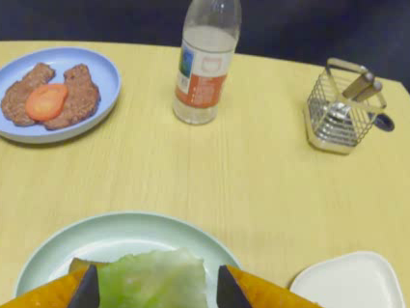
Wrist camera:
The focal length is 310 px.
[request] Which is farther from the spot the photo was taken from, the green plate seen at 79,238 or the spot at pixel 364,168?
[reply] the spot at pixel 364,168
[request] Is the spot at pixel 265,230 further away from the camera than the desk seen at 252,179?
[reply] no
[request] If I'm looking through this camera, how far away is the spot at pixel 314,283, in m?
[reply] about 0.282 meters
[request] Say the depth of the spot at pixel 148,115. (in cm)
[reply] about 42.4 centimeters
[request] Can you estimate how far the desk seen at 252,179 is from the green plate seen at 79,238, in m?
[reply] about 0.213 meters
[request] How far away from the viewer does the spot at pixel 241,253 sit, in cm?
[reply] about 30.3 centimeters
